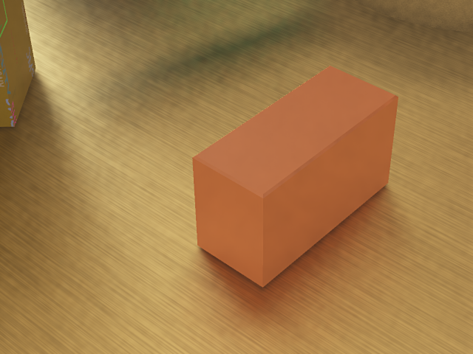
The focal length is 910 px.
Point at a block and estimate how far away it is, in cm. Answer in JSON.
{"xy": [293, 172], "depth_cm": 36.6}
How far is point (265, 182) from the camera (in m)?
0.36
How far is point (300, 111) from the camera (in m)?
0.40
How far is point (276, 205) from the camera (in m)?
0.37
